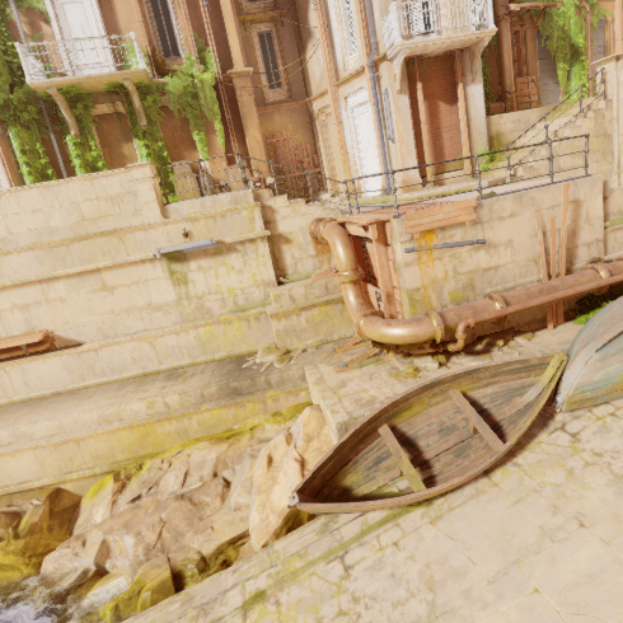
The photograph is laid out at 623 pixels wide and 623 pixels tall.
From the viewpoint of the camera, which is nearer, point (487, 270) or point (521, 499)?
point (521, 499)

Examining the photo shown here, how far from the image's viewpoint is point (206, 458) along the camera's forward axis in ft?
32.3

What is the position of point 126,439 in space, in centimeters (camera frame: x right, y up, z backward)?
(-455, -311, -1055)

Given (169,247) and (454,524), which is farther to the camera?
(169,247)

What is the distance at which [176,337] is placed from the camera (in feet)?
38.8

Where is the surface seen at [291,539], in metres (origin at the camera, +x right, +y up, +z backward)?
(-0.32, -3.91, -7.39)

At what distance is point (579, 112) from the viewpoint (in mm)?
12175

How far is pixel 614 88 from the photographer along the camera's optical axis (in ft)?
39.4

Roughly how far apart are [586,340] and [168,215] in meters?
10.3

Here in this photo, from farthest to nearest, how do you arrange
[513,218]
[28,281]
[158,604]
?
[28,281], [513,218], [158,604]

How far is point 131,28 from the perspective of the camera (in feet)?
47.5

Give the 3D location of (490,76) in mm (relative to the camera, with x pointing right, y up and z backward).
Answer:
(7259, 9537, -15526)

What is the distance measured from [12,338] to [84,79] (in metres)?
8.42

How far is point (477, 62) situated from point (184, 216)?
10845 millimetres

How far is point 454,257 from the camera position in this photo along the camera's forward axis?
884 centimetres

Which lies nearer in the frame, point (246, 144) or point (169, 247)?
point (169, 247)

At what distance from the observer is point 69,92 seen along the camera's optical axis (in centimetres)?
1356

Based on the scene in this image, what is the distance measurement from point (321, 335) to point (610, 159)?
36.9 feet

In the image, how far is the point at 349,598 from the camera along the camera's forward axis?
6.13m

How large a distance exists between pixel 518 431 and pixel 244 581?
5.13 m

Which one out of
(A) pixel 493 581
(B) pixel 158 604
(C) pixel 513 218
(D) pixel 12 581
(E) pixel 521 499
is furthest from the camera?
(D) pixel 12 581

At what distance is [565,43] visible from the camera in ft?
54.4

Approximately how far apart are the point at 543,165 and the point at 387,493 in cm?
1093
